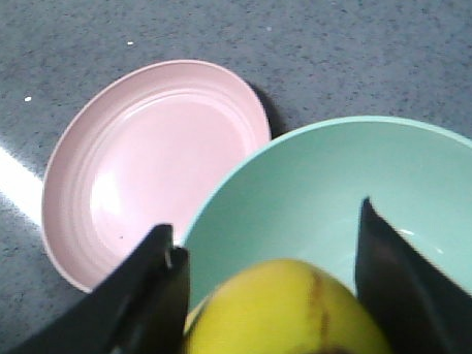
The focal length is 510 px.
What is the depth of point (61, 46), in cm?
53.6
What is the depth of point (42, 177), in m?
0.460
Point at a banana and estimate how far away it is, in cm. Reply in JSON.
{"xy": [280, 322], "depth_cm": 8.2}
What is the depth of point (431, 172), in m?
0.279
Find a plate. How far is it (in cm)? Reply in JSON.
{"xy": [140, 158], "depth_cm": 43.1}
